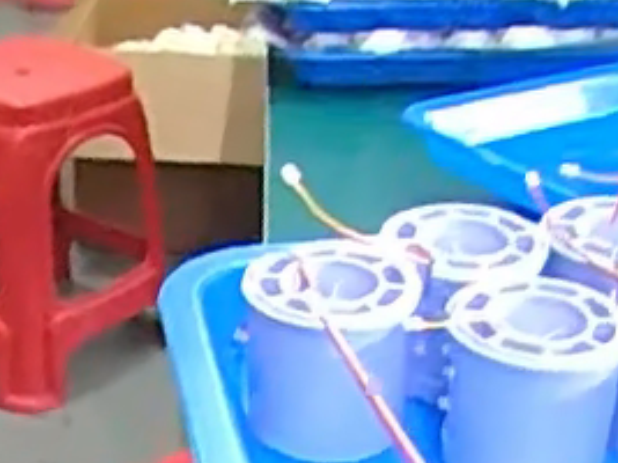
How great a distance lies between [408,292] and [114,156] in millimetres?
1695

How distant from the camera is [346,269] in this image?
45.5 centimetres

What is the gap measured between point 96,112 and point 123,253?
43.9 cm

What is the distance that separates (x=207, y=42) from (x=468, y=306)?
2.097 meters

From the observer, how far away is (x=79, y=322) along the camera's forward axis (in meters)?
2.327

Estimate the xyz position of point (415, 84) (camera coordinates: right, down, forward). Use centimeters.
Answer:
(8.4, -11.6, 110.1)

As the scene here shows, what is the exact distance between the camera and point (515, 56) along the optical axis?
1.098m

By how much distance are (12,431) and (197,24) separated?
2.926 feet

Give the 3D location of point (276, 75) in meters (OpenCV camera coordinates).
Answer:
(-0.027, -0.128, 1.140)

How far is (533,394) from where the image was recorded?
0.404 meters

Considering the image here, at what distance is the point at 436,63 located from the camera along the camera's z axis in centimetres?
108.9

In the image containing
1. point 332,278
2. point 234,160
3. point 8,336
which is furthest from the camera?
point 234,160

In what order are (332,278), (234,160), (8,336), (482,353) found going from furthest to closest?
(234,160), (8,336), (332,278), (482,353)

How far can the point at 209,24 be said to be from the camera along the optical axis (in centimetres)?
252.1

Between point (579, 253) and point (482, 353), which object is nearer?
point (482, 353)

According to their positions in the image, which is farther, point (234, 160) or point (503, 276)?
point (234, 160)

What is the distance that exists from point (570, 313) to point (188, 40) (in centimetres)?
210.7

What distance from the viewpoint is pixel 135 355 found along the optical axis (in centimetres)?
231.4

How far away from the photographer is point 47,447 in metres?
1.890

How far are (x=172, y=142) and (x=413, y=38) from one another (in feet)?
3.966

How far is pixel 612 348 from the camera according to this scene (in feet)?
1.335

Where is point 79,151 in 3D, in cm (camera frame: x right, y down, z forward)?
(-34.1, -11.9, 206.0)

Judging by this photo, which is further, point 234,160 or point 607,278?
point 234,160
